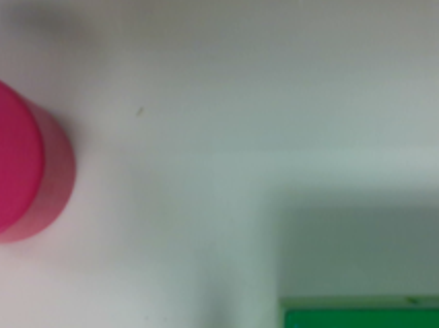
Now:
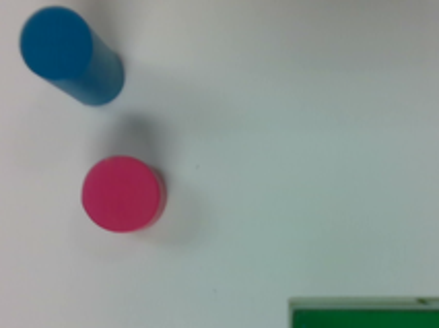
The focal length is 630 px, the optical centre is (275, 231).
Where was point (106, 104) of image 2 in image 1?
out of view
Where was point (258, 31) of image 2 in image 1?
out of view
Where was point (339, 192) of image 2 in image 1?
[427, 166]
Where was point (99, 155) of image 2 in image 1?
out of view
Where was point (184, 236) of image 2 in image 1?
[112, 253]
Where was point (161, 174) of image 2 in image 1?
[65, 125]
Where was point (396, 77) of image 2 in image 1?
out of view
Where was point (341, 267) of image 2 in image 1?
hidden
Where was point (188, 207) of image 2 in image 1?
[121, 193]
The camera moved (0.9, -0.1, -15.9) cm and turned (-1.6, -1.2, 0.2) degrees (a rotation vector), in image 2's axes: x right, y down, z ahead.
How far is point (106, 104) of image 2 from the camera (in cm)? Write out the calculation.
Match in image 1: out of view, so can't triangulate
Depth by eye ~ 30.7 cm
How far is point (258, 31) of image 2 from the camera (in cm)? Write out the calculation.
Match in image 1: out of view, so can't triangulate
Depth by eye ~ 30.9 cm
